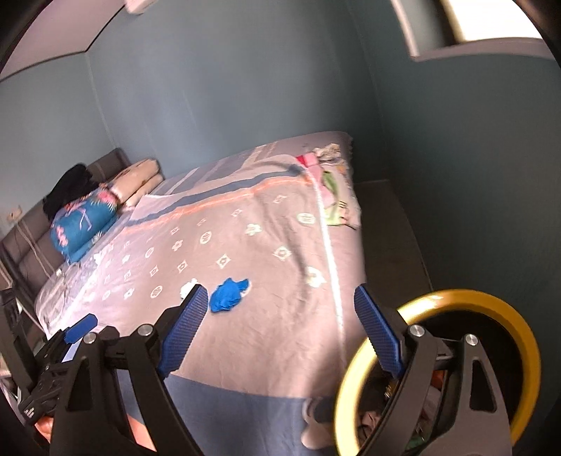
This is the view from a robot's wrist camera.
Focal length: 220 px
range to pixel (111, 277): 65.7 cm
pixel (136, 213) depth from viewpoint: 103.4 cm
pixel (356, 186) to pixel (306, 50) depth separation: 51.2 cm
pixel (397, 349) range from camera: 6.9 cm
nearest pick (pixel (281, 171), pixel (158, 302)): pixel (158, 302)
